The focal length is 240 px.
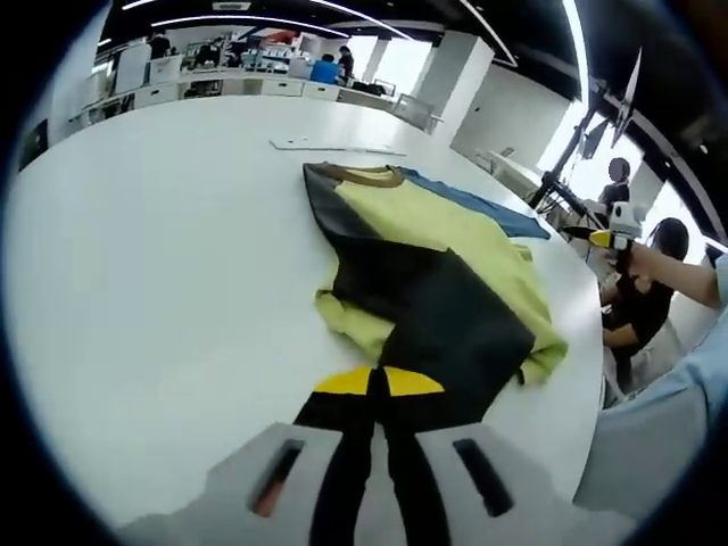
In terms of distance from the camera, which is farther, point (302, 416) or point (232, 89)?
point (232, 89)

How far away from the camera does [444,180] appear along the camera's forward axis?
1.490ft

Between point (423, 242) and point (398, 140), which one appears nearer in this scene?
point (423, 242)

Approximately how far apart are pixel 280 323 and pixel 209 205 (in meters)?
0.142

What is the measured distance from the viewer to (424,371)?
12.5cm

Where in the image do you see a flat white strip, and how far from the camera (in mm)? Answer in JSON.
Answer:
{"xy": [336, 146], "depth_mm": 383}

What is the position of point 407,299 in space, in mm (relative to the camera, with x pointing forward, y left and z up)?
(164, -22, -23)

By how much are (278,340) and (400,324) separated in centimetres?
7.6

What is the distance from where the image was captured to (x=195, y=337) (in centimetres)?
10.5

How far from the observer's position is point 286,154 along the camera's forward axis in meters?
0.307

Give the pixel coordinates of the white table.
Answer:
[149, 262]

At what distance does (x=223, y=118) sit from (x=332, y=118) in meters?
0.295

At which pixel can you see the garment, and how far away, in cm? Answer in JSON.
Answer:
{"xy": [438, 267], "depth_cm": 18.2}

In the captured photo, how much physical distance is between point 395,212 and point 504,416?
22.9cm

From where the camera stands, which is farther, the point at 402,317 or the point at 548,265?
the point at 548,265

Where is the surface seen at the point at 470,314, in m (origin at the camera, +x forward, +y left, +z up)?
(0.159, -0.067, -0.034)

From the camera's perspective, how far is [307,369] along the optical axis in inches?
4.80

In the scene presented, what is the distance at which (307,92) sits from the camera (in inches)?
68.57

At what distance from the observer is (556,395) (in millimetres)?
160

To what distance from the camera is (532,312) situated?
0.176m
